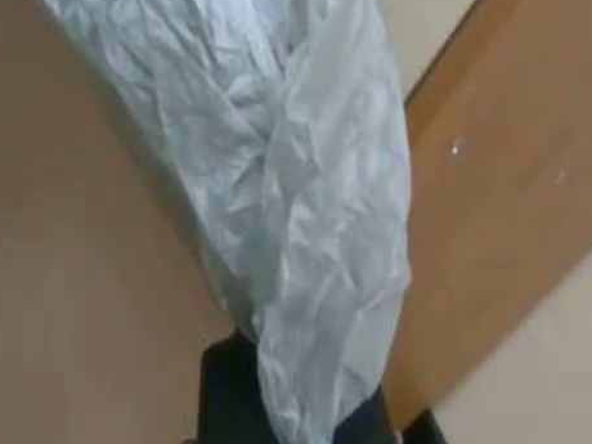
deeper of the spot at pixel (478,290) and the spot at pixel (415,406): The spot at pixel (415,406).
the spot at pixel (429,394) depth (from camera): 602 millimeters.
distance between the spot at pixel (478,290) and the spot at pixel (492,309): 59 millimeters.
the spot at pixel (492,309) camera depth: 520 millimeters.
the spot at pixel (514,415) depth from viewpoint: 580 millimeters.
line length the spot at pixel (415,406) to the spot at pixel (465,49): 388 millimeters.
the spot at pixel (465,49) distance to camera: 272 millimeters.
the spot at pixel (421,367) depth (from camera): 537 millimeters.
